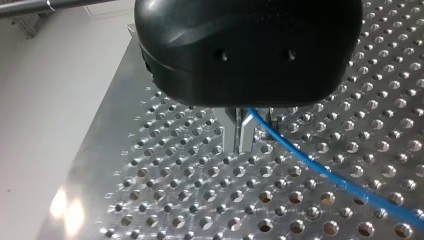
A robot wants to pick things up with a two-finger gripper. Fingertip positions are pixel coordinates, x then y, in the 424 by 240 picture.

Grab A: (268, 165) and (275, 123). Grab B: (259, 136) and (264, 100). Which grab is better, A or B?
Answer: A

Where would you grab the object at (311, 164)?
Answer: [[269, 110], [284, 180]]

